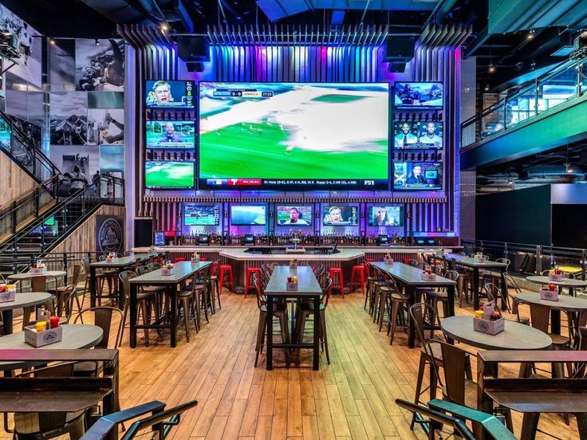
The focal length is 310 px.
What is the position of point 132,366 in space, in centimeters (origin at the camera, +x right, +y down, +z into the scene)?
(-195, 177, 381)

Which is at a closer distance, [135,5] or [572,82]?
[572,82]

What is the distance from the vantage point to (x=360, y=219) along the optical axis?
995 cm

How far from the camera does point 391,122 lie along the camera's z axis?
9883 mm

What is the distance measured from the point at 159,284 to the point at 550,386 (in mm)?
4212

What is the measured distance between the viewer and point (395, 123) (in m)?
9.91

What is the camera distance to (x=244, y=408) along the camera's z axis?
2.94 meters

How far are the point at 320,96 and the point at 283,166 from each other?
2.47m

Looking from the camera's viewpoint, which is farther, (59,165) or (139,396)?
(59,165)

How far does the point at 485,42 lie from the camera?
32.3 feet

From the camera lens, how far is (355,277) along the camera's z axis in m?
8.18

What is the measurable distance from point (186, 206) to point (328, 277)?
6768mm

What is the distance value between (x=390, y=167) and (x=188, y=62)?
691cm

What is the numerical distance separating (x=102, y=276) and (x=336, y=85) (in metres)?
8.23

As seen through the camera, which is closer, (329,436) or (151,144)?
(329,436)

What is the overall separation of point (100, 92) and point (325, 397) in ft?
38.7

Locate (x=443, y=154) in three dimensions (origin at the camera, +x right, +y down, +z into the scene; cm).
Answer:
(473, -208, 993)

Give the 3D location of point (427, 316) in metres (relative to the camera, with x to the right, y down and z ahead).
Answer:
(2.49, 1.79, 5.81)

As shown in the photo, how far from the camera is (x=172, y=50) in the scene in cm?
996

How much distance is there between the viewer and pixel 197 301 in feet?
16.8

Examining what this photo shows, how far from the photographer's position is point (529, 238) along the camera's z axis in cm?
962

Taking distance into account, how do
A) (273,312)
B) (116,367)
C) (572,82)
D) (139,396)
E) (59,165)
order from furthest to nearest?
(59,165) → (572,82) → (273,312) → (139,396) → (116,367)

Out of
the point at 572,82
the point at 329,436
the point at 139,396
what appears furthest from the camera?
the point at 572,82
